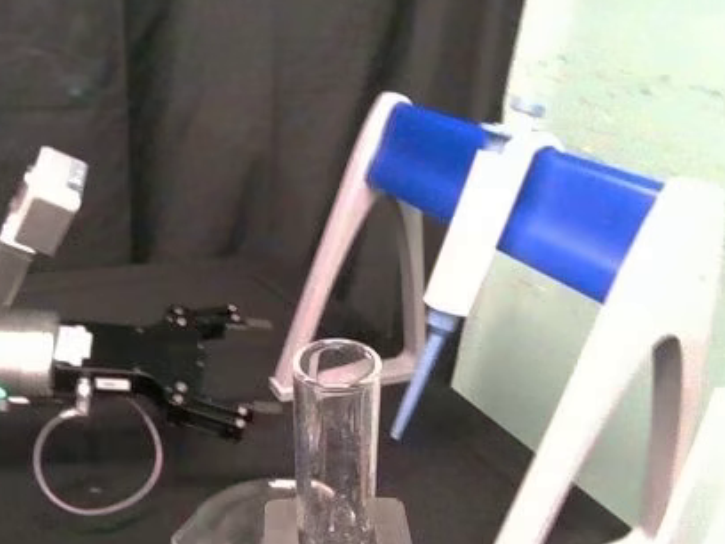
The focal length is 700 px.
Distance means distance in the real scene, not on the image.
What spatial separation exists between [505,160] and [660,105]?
18.19 inches

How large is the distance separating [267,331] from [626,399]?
0.46 meters

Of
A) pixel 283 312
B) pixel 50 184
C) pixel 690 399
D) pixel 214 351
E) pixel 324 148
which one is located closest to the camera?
pixel 50 184

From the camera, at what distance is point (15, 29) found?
700mm

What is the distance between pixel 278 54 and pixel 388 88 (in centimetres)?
16.0

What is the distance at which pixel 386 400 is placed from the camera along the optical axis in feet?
2.19

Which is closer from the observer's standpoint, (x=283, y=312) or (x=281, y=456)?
(x=281, y=456)

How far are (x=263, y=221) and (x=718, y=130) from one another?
20.96 inches

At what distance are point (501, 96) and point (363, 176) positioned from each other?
1.443 feet

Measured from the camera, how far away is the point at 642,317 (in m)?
0.37

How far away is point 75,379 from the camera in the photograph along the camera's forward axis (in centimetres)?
42.7

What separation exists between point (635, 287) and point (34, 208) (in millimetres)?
305

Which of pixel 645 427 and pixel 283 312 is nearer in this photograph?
pixel 283 312

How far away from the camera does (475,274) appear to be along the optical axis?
45.3 cm

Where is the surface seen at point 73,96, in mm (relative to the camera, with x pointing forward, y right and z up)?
(753, -320, 195)

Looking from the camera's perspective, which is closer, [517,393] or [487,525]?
[487,525]

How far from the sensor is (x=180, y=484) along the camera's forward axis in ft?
1.64

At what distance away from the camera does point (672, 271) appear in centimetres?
36.7

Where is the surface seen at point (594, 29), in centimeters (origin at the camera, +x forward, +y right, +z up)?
(86.7, 26.9, 28.4)

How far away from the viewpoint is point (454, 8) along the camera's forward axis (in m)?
0.89

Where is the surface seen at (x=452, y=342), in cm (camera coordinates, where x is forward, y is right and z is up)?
(110.0, 13.5, -10.9)

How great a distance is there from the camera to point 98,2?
72.8 centimetres

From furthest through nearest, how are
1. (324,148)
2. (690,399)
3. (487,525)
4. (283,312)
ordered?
(324,148) → (283,312) → (487,525) → (690,399)
